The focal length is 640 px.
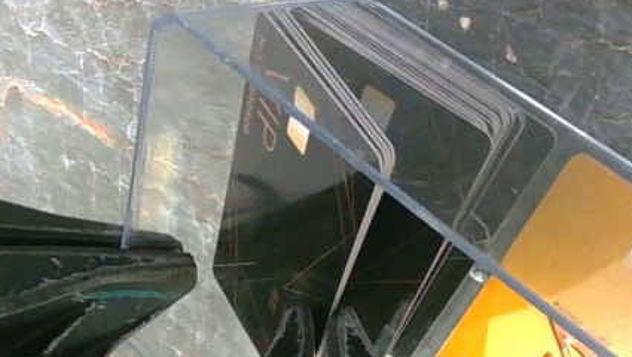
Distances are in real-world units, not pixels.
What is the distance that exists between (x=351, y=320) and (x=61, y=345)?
0.071m

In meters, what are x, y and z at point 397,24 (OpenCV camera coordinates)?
(0.020, -0.037, 0.161)

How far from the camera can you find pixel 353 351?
0.353ft

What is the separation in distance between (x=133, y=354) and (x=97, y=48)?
0.487 feet

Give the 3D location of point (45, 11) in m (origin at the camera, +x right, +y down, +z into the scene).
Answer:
(-0.108, -0.066, 0.267)

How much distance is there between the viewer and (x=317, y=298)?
5.73 inches

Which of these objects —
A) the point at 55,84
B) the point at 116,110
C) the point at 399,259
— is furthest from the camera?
the point at 55,84

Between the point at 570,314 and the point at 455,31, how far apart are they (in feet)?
0.235

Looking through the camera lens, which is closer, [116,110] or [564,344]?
[564,344]

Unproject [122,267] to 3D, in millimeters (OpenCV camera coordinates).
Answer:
(-45, 21, 149)

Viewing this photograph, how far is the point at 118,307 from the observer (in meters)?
0.157

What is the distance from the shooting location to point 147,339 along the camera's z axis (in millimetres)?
296

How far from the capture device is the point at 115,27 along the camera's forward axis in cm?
24.0

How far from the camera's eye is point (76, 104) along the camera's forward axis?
0.896 feet

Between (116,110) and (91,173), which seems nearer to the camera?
(116,110)

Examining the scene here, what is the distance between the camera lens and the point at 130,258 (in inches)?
6.05

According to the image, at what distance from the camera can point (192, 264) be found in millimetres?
174

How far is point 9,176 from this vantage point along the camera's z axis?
0.336 meters

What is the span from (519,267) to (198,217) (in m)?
0.135

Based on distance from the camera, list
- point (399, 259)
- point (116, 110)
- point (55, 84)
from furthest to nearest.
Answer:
point (55, 84) → point (116, 110) → point (399, 259)

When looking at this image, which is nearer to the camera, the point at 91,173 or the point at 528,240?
the point at 528,240

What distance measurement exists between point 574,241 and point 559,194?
1.1 cm
